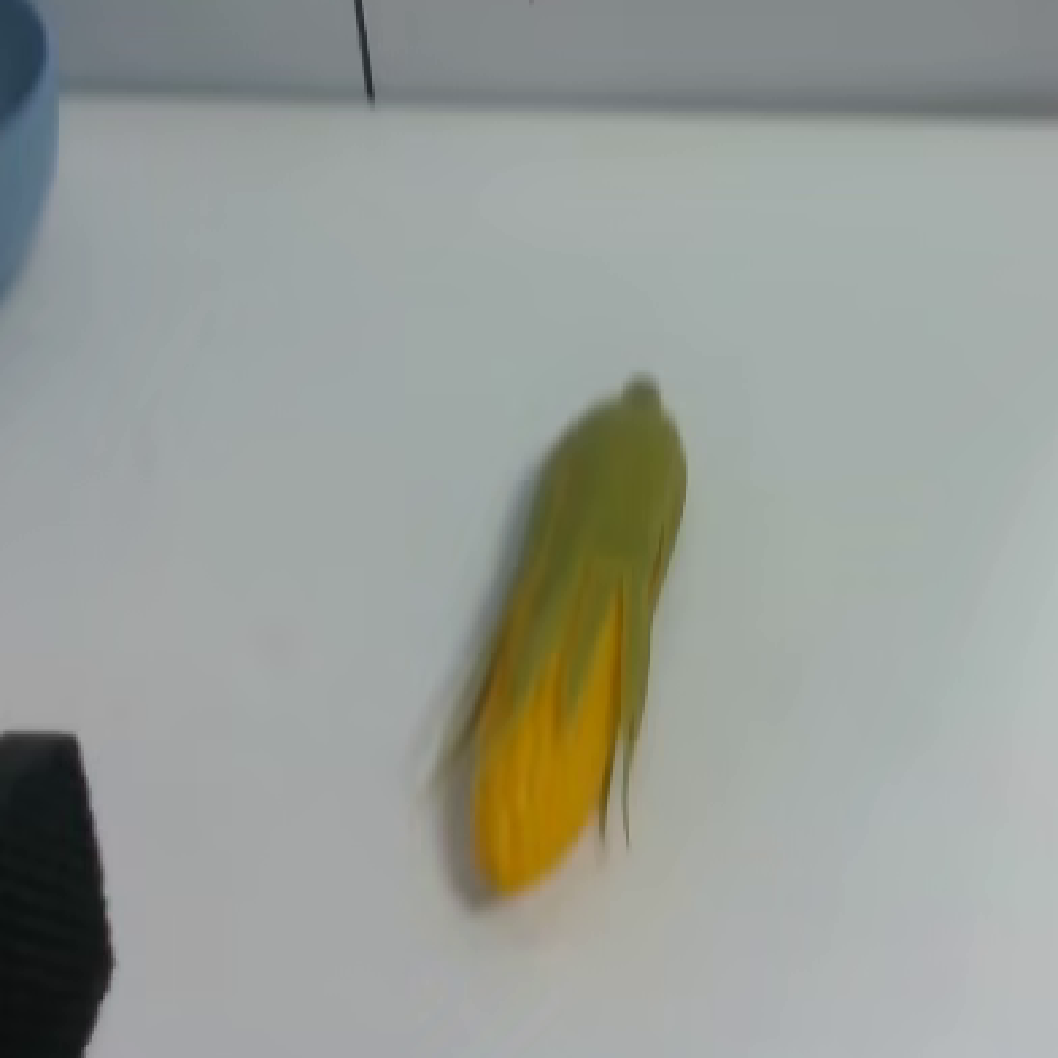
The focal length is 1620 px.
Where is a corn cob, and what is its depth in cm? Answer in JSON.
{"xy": [568, 635], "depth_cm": 48.4}
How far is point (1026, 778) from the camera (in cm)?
50.0
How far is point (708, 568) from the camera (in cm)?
55.2
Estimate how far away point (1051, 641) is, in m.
0.539
